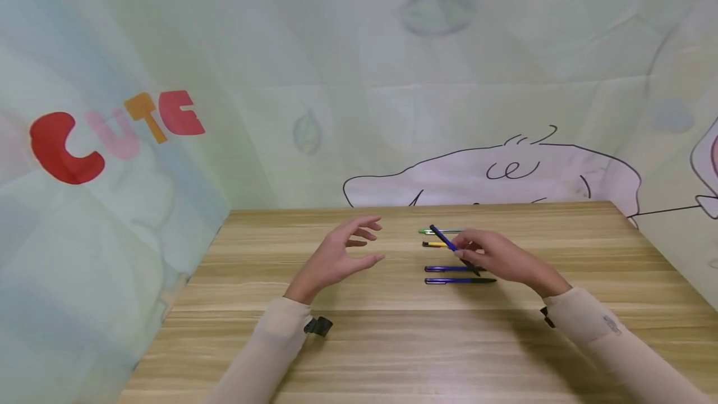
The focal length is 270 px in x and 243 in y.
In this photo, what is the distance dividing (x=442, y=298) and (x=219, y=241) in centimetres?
53.1

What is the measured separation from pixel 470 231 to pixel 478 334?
194mm

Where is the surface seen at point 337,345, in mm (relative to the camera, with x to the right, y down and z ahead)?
(-55, 269, 464)

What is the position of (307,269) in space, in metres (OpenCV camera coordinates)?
(-0.091, 0.110, 0.404)

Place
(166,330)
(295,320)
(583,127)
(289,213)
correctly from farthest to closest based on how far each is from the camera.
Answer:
(289,213), (583,127), (166,330), (295,320)

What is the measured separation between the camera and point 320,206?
735 mm

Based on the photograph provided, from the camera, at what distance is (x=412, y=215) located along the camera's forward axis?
69.8 cm

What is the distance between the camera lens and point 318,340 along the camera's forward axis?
0.47 m

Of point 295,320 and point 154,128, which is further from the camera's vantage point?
point 154,128

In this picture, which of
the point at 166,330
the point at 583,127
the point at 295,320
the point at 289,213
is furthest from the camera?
the point at 289,213

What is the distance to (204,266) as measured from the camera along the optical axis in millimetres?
607

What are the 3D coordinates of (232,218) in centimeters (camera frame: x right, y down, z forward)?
(-35.6, 4.8, 70.9)

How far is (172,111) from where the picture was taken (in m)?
0.53

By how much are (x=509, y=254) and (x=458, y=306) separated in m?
0.16

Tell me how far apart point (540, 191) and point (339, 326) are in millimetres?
585

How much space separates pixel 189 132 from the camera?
0.56 metres

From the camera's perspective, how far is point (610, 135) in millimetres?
579

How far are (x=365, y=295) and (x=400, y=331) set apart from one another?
0.09 m

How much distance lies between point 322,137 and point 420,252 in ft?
1.16

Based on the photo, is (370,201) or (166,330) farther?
(370,201)

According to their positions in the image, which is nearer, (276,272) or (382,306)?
(382,306)

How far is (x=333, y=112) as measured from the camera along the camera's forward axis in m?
0.55

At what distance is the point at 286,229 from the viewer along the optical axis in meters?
0.68
